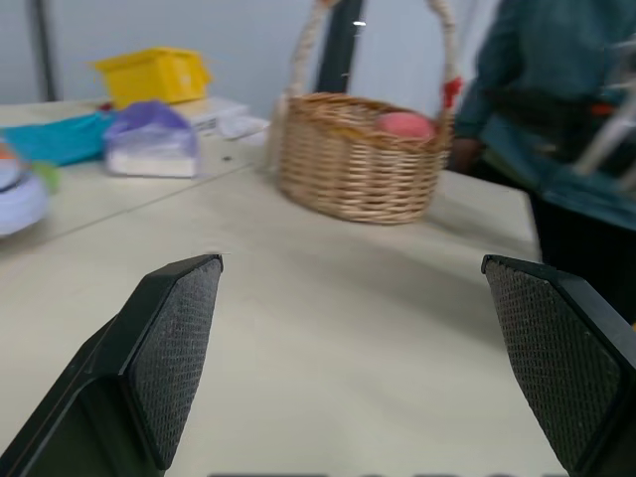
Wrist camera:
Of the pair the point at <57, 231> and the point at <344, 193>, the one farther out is the point at <344, 193>.
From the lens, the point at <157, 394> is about 6.5 cm away.
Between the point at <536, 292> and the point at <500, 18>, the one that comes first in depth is the point at <536, 292>.
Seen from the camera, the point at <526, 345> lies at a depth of 8.2 cm.
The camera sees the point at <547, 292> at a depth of 7.4 cm.
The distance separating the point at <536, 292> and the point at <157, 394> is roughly 7.3 cm.
